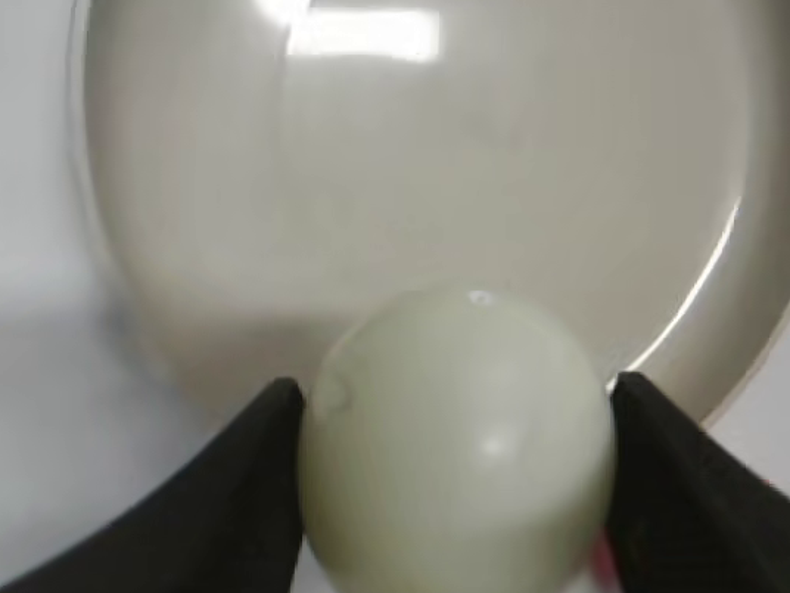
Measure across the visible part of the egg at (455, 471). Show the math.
Physical size ≈ 4.5 cm
Edges: (300, 448), (610, 495)
Size in pixels = sqrt((610 - 300)^2 + (495 - 448)^2) = 314 px
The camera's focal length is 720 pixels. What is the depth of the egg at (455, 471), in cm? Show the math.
Depth = focal length * physical size / size in pixels = 720 * 4.5 / 314 = 10.3 cm
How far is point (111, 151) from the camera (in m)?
0.174
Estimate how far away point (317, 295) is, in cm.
19.7
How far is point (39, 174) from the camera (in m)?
0.182
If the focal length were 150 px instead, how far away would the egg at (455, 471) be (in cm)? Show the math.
Depth = focal length * physical size / size in pixels = 150 * 4.5 / 314 = 2.1 cm
